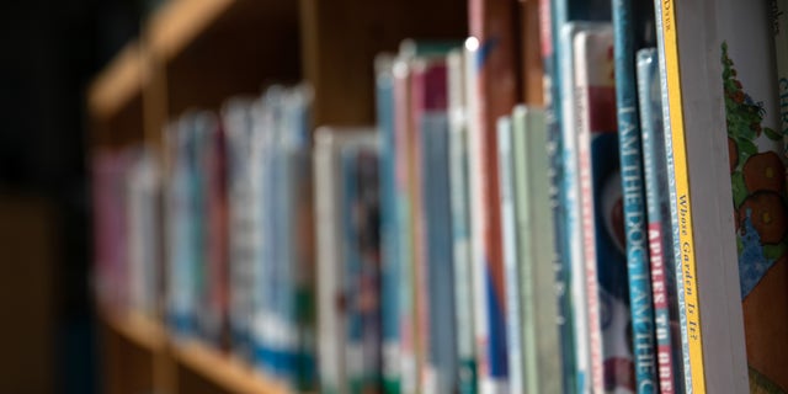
Q: Depth-wise, the spot at pixel (x=184, y=177) or the spot at pixel (x=617, y=275): which comes first? Tell me briefly.
A: The spot at pixel (x=617, y=275) is the nearer one.
Q: How far is the spot at pixel (x=734, y=169) from me, looking through this camera? Tell me briefly.
A: 83.8 centimetres, roughly.
Q: How far off is the colorful book spine @ (x=301, y=235) from whoever took this picture? Tell me briefly.
A: About 128.3 centimetres.
Q: Find the depth of the spot at pixel (x=312, y=8). Tell me briefly.
A: Roughly 118.9 centimetres.
Q: Give an estimate of the distance between the spot at pixel (x=734, y=169) and the colorful book spine @ (x=301, y=235). Tell me briefly.
A: It comes to 53.3 centimetres.
